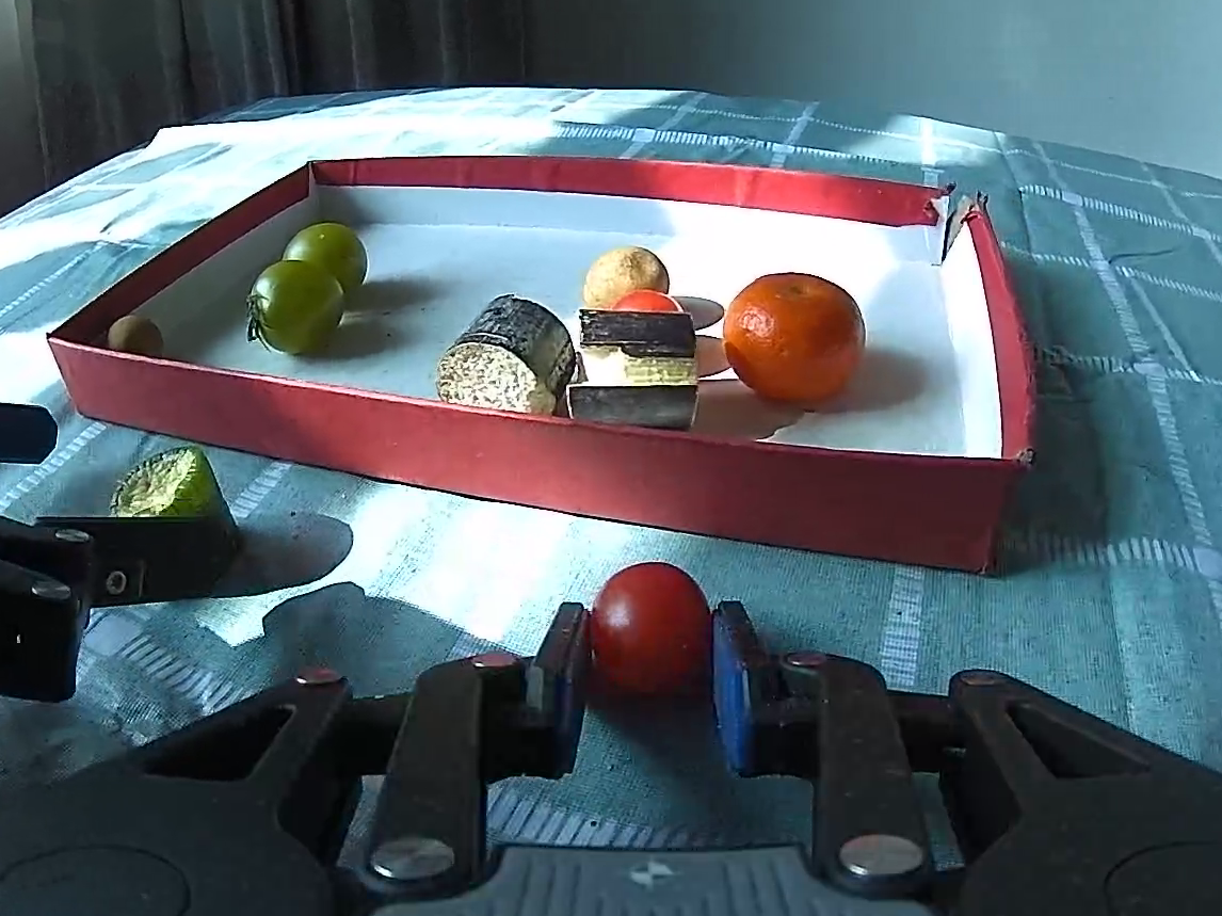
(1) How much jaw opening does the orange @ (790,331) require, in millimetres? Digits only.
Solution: 43
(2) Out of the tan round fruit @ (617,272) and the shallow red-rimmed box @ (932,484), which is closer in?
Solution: shallow red-rimmed box
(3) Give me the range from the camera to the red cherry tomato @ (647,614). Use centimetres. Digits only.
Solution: 13.1
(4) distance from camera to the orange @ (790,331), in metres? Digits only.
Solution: 0.231
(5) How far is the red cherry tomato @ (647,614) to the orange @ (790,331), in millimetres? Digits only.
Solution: 124
